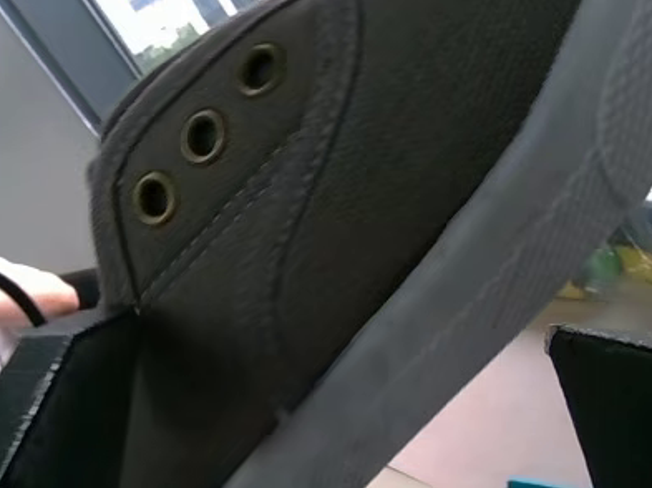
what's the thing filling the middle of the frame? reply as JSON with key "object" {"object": "shoe"}
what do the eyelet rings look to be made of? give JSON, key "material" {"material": "metal"}
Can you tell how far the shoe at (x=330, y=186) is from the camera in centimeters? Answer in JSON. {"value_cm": 9.0}
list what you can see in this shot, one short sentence A dark shoe with a grey sole, two black gripper jaws, part of a hand, a window, a pale floor and a bit of something blue at the bottom edge.
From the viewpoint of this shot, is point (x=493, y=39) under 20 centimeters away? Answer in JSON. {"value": true}
